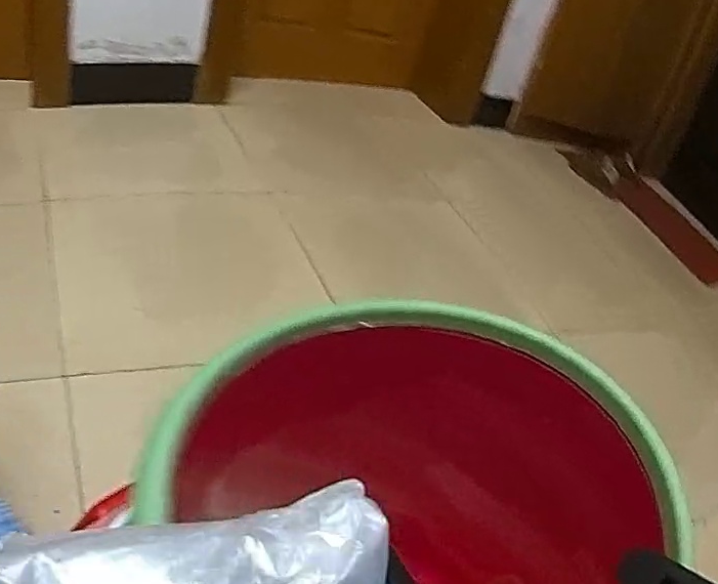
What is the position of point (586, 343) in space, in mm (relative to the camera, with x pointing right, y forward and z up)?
(520, 1362, -98)

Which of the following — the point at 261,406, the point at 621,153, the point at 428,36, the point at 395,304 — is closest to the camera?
the point at 261,406

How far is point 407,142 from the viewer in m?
1.872

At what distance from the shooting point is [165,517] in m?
0.200

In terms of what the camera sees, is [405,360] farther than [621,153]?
No

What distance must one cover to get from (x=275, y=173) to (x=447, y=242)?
1.433ft

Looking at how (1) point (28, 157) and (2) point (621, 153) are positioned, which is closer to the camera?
(1) point (28, 157)

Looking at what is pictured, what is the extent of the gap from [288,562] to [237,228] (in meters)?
1.218

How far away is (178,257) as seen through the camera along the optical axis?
1.146 m

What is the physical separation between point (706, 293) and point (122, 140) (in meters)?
1.802

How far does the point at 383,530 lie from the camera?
0.333ft

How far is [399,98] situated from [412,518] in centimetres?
194.4

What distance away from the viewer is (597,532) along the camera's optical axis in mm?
301

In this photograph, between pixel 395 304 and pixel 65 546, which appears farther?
pixel 395 304

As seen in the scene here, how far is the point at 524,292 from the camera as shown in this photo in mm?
1434

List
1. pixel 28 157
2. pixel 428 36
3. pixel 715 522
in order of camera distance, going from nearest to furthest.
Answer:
pixel 715 522, pixel 28 157, pixel 428 36

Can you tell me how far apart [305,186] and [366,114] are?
1.930ft

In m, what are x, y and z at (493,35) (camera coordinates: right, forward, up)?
(0.482, 1.945, 0.843)

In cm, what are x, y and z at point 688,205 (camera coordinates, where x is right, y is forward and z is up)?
(144.6, 244.7, 41.1)

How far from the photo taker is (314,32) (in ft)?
6.372

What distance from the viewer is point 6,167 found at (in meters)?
1.226

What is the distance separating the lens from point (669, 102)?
2327 mm

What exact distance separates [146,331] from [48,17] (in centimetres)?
94.7
